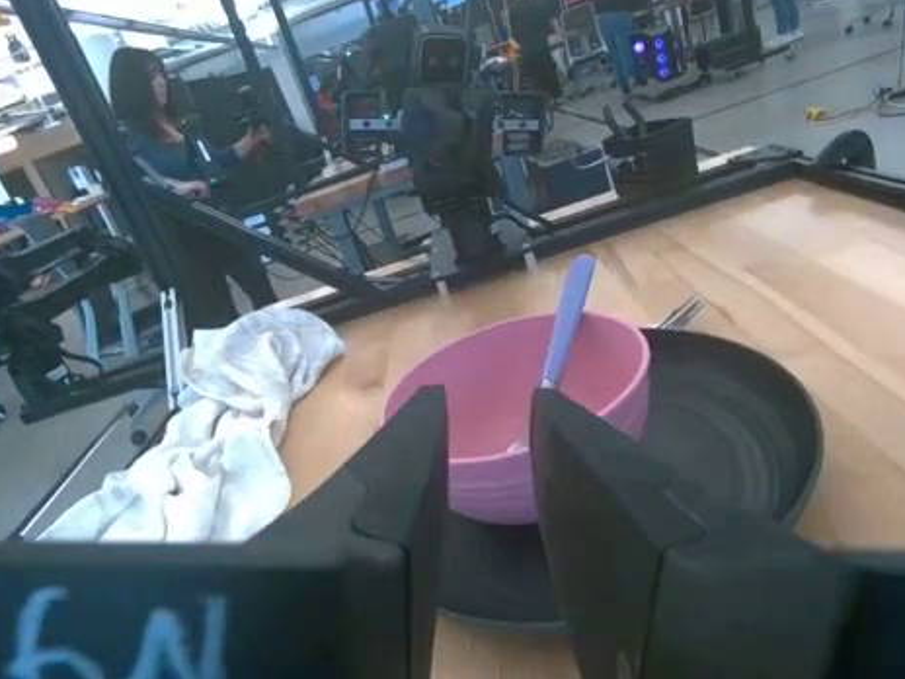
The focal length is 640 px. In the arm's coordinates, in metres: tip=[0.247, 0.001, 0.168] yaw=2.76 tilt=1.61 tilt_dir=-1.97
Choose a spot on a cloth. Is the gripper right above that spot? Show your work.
Cloth: pixel (201, 492)
Spot straight below the gripper: below the picture
Gap right in the picture: about -0.239 m
Gap up in the picture: about 0.308 m
Picture right, in the arm's axes = (cos(yaw), sin(yaw)) = (cos(2.76), sin(2.76)) = (-0.928, 0.372)
Picture up, in the arm's axes = (-sin(yaw), cos(yaw)) = (-0.372, -0.928)
Move = gap right * picture right + gap up * picture up = -0.239 * (-0.928, 0.372) + 0.308 * (-0.372, -0.928) = (0.107, -0.375) m
Goal = tip + move = (0.247, 0.001) + (0.107, -0.375) = (0.354, -0.374) m
Distance to move = sqrt(0.107^2 + (-0.375)^2) = 0.390 m
Lined up (within 0.02 m)? 0.390 >= 0.02, so no
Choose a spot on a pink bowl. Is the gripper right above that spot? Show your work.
Pink bowl: pixel (488, 367)
Spot straight below the gripper: below the picture
Gap right in the picture: about -0.008 m
Gap up in the picture: about 0.287 m
Picture right, in the arm's axes = (cos(yaw), sin(yaw)) = (cos(2.76), sin(2.76)) = (-0.928, 0.372)
Picture up, in the arm's axes = (-sin(yaw), cos(yaw)) = (-0.372, -0.928)
Move = gap right * picture right + gap up * picture up = -0.008 * (-0.928, 0.372) + 0.287 * (-0.372, -0.928) = (-0.099, -0.269) m
Goal = tip + move = (0.247, 0.001) + (-0.099, -0.269) = (0.148, -0.268) m
Distance to move = sqrt((-0.099)^2 + (-0.269)^2) = 0.287 m
Lined up (within 0.02 m)? 0.287 >= 0.02, so no
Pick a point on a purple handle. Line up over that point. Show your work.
Purple handle: pixel (570, 311)
Spot straight below the gripper: below the picture
Gap right in the picture: about 0.051 m
Gap up in the picture: about 0.270 m
Picture right, in the arm's axes = (cos(yaw), sin(yaw)) = (cos(2.76), sin(2.76)) = (-0.928, 0.372)
Picture up, in the arm's axes = (-sin(yaw), cos(yaw)) = (-0.372, -0.928)
Move = gap right * picture right + gap up * picture up = 0.051 * (-0.928, 0.372) + 0.270 * (-0.372, -0.928) = (-0.148, -0.232) m
Goal = tip + move = (0.247, 0.001) + (-0.148, -0.232) = (0.099, -0.231) m
Distance to move = sqrt((-0.148)^2 + (-0.232)^2) = 0.275 m
Lined up to begin with (within 0.02 m)? 0.275 >= 0.02, so no
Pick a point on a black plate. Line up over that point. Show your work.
Black plate: pixel (734, 430)
Spot straight below the gripper: below the picture
Gap right in the picture: about 0.111 m
Gap up in the picture: about 0.210 m
Picture right, in the arm's axes = (cos(yaw), sin(yaw)) = (cos(2.76), sin(2.76)) = (-0.928, 0.372)
Picture up, in the arm's axes = (-sin(yaw), cos(yaw)) = (-0.372, -0.928)
Move = gap right * picture right + gap up * picture up = 0.111 * (-0.928, 0.372) + 0.210 * (-0.372, -0.928) = (-0.181, -0.154) m
Goal = tip + move = (0.247, 0.001) + (-0.181, -0.154) = (0.066, -0.153) m
Distance to move = sqrt((-0.181)^2 + (-0.154)^2) = 0.238 m
Lined up to begin with (within 0.02 m)? 0.238 >= 0.02, so no
